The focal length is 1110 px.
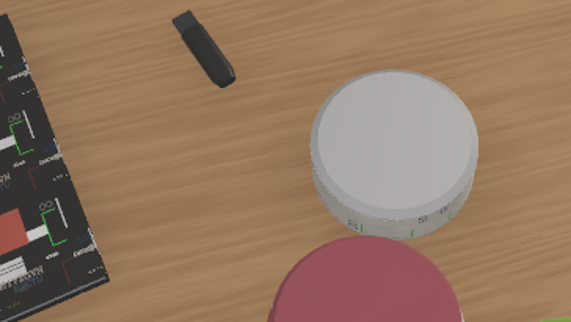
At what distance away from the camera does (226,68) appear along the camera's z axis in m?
0.612

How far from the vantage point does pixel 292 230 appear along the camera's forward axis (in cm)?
57.8

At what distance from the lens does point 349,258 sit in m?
0.448

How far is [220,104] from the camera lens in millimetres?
613

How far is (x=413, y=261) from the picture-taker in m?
0.446

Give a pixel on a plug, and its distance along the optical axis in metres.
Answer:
(204, 49), 0.618 metres
